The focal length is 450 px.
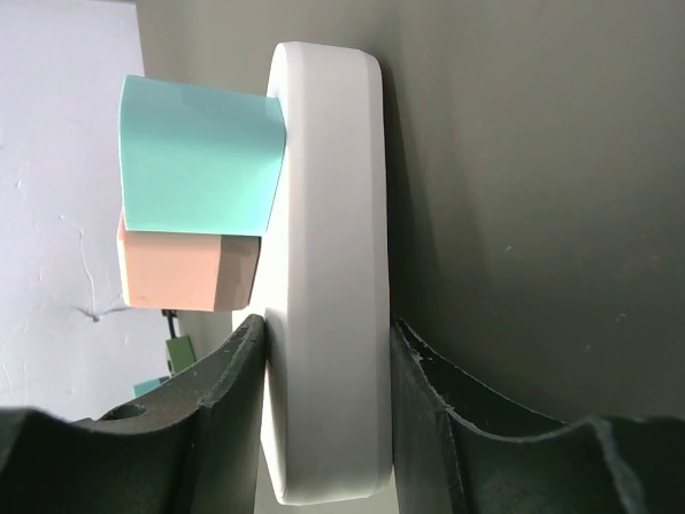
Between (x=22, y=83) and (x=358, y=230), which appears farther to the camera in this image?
(x=22, y=83)

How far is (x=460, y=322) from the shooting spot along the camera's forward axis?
129mm

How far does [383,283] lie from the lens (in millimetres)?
126

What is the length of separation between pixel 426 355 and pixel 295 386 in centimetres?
3.5

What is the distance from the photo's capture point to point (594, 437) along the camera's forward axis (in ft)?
0.108

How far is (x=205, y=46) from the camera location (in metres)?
0.331

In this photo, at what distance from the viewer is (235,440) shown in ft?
0.270

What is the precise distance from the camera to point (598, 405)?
0.094m

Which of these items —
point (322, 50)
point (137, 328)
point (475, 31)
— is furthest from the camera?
point (137, 328)

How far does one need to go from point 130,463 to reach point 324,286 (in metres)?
0.078

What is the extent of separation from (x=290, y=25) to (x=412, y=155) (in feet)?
0.346

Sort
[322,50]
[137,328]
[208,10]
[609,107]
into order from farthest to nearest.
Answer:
[137,328]
[208,10]
[322,50]
[609,107]

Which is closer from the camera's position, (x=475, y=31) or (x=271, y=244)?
(x=475, y=31)

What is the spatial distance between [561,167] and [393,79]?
6.6 centimetres

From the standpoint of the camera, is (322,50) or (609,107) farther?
(322,50)

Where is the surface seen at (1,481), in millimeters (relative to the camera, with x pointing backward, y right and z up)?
(-31, -24, -16)

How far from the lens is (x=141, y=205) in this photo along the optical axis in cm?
13.0

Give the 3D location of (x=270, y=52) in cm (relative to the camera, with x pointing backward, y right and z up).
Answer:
(-22.4, -3.6, 10.2)

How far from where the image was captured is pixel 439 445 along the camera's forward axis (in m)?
0.063

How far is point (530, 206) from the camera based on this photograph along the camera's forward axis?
103 mm

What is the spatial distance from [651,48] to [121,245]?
14.6 centimetres

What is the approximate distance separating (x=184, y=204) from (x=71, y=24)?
2.144 ft

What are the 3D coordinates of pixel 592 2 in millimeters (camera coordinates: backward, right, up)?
(-85, 47, 48)
